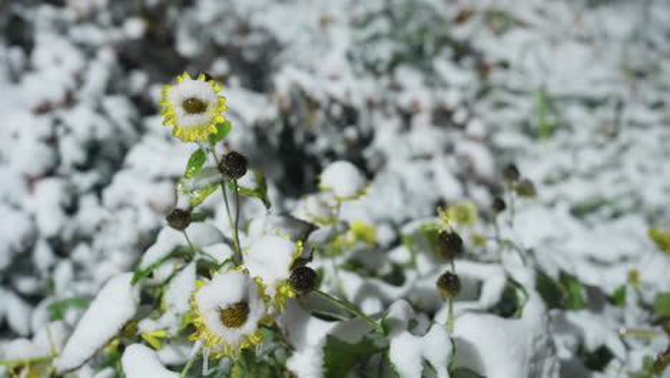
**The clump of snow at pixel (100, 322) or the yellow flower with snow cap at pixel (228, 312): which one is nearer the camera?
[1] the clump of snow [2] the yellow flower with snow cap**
2

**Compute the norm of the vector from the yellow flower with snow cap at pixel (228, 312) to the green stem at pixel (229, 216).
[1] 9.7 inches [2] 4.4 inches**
2

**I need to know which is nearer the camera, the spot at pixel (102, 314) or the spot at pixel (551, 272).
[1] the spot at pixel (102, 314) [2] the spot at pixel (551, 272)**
1

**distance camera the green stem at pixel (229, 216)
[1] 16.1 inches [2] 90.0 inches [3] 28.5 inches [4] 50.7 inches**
3

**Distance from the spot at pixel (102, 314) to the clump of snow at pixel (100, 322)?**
0.3 inches

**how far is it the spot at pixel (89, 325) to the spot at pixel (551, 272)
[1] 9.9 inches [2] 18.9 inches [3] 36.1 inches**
2

